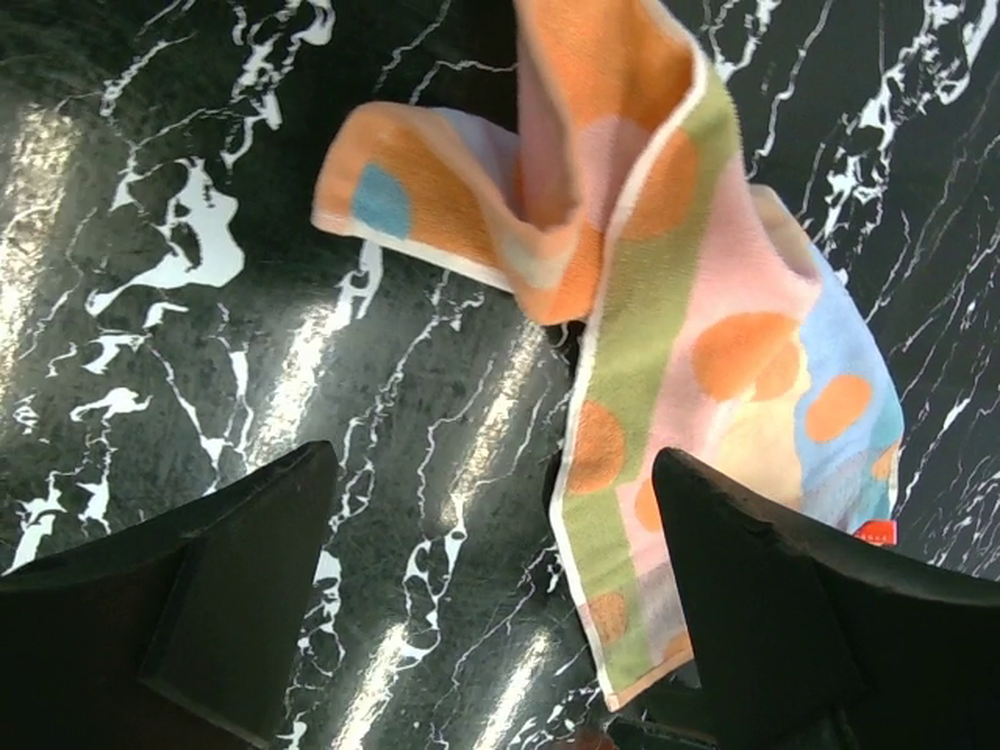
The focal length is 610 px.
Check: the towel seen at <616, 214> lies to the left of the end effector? No.
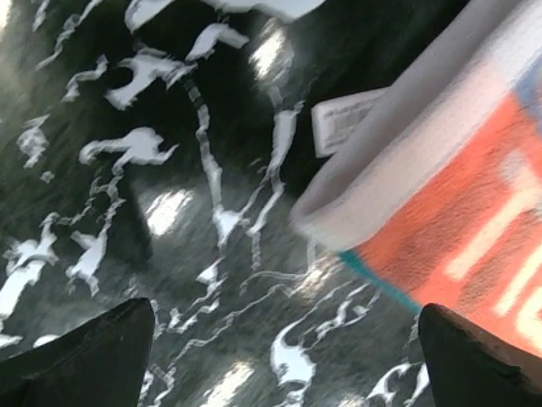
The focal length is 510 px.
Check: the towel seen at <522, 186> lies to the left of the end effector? No.
